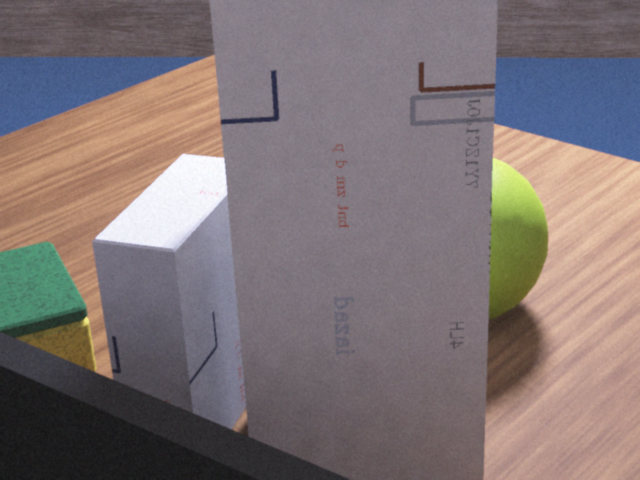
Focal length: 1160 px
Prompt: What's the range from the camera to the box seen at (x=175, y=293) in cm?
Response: 35.4 centimetres

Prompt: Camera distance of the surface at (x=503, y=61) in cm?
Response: 271.1 centimetres

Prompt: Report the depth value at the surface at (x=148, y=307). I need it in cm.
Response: 36.1 centimetres

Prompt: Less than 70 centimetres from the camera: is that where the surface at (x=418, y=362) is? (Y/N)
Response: Y

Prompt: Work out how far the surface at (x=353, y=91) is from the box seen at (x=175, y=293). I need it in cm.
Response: 9.5 centimetres

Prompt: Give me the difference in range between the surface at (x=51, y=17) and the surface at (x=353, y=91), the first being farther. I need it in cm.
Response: 253.4 centimetres

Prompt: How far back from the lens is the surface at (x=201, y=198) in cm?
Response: 37.7 centimetres

